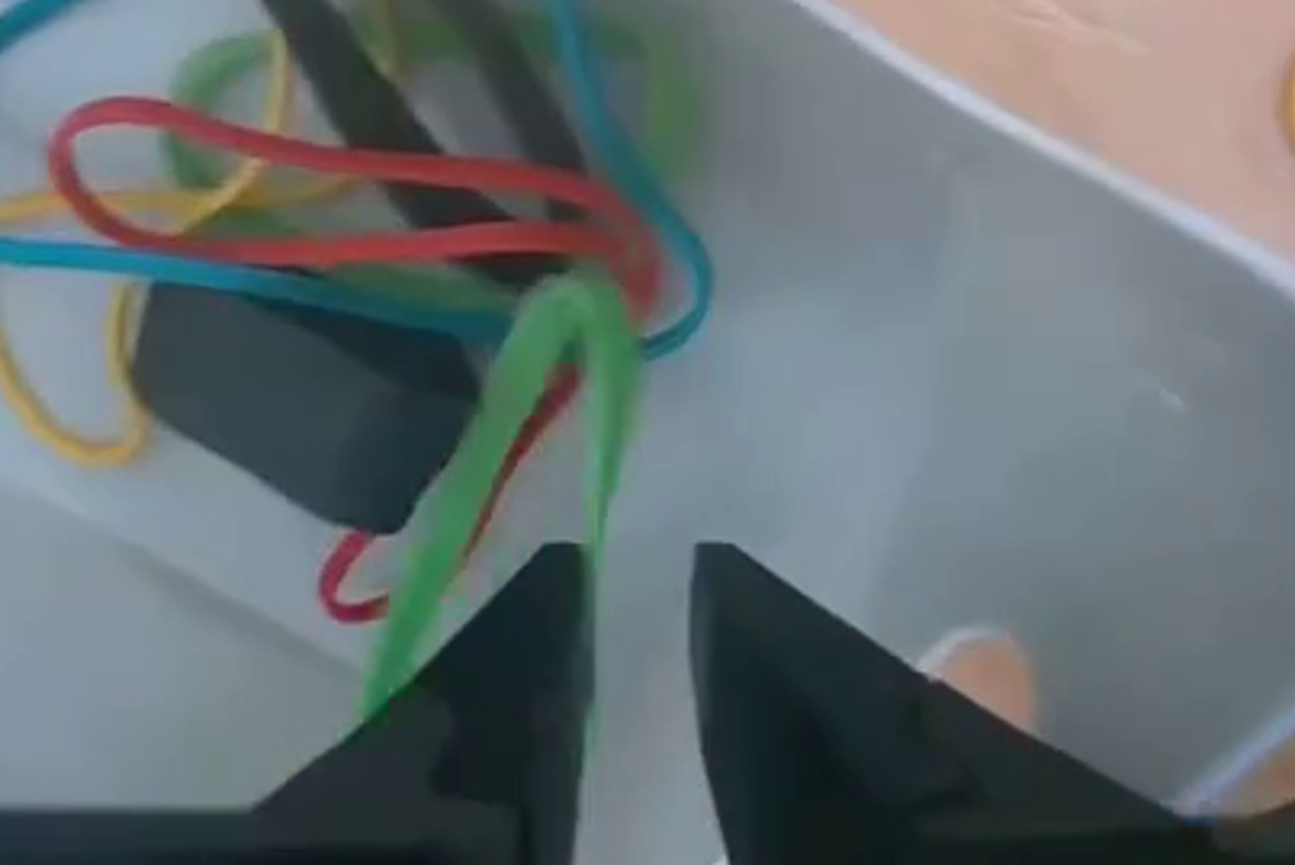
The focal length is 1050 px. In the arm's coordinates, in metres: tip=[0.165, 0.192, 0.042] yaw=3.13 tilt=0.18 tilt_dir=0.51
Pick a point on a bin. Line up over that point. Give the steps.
Bin: at (69, 657)
Spot straight below the gripper: (665, 383)
Error right in the image ≈ -0.081 m
Error up in the image ≈ -0.034 m
Image right, in the arm's axes = (cos(yaw), sin(yaw)) = (cos(3.13), sin(3.13)) = (-1.000, 0.012)
Image up, in the arm's axes = (-sin(yaw), cos(yaw)) = (-0.012, -1.000)
Move = error right * image right + error up * image up = -0.081 * (-1.000, 0.012) + (-0.034) * (-0.012, -1.000) = (0.081, 0.033) m
New position = tip + move = (0.165, 0.192) + (0.081, 0.033) = (0.246, 0.225) m
Length of the move = sqrt(0.081^2 + 0.033^2) = 0.087 m
Lined up before moving (within 0.02 m)? 0.087 >= 0.02, so no
